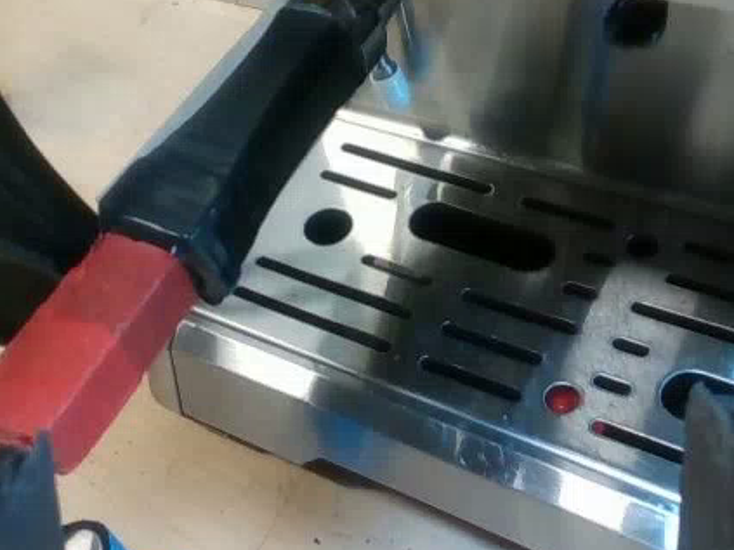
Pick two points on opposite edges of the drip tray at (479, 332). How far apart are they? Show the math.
Physical span ≈ 13.0 cm
Opposite edges: (480, 525), (612, 191)
Span in pixels = sqrt((612 - 480)^2 + (525 - 191)^2) = 359 px
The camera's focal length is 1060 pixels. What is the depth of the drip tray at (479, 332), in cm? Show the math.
Depth = focal length * physical span / span in pixels = 1060 * 13.0 / 359 = 38.4 cm
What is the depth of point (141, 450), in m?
0.43
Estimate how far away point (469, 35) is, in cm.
37.3
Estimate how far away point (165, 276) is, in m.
0.21
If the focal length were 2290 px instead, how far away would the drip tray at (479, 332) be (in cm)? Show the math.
Depth = focal length * physical span / span in pixels = 2290 * 13.0 / 359 = 82.9 cm
